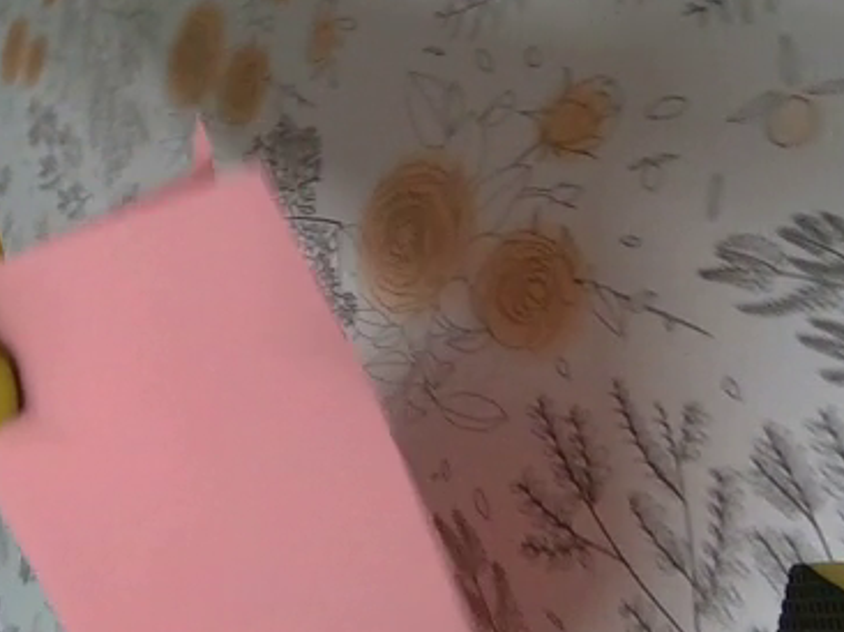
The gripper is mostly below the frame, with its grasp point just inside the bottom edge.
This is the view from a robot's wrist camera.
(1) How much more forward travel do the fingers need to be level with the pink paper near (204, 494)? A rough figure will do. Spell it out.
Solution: Two inches.
